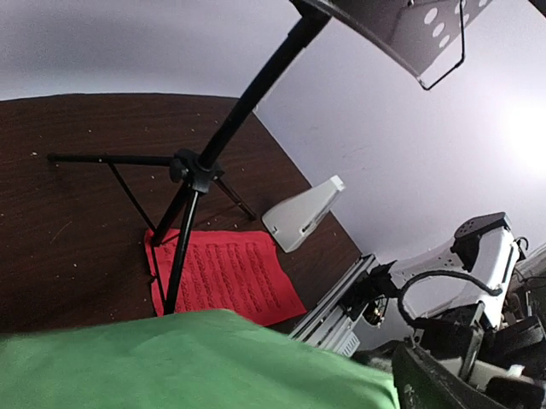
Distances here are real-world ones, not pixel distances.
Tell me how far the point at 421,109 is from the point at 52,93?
0.972 m

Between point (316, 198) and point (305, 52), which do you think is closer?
point (316, 198)

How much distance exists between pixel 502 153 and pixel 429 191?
0.252m

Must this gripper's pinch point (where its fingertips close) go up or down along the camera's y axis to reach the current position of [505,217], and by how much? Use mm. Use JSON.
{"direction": "up", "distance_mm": 44}

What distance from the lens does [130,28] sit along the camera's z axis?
1.618 ft

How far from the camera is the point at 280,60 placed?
0.238 meters

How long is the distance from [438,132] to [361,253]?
44.6 cm

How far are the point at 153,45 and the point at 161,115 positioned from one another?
0.607 ft

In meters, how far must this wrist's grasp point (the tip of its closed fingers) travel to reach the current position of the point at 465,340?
0.154

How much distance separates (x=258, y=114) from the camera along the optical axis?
1067mm

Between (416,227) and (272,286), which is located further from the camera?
(416,227)

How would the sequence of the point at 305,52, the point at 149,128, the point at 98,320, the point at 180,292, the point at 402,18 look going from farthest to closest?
the point at 305,52, the point at 149,128, the point at 180,292, the point at 98,320, the point at 402,18

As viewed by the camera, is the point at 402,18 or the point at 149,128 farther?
the point at 149,128

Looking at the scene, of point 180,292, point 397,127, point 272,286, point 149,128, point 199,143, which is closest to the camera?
point 180,292

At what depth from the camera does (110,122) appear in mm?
547

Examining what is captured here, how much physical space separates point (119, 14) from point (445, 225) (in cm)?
101.3

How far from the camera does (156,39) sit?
568 millimetres

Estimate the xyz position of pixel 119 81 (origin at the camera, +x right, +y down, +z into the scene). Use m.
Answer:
(-0.408, -0.332, 0.596)

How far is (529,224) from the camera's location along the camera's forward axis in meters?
0.609

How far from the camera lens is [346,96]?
85.7 cm

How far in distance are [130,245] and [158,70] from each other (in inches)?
19.49

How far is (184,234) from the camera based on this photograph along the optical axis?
0.323m

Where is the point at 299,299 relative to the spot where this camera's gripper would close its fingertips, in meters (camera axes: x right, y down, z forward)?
(0.038, 0.137, 0.511)

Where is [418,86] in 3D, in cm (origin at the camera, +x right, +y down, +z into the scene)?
(40.4, -37.1, 72.2)

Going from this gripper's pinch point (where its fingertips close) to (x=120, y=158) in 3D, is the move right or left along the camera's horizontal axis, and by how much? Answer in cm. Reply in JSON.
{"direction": "left", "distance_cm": 23.0}

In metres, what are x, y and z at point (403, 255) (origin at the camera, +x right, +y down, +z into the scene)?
(0.396, 0.138, 0.867)

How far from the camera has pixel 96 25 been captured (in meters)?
0.428
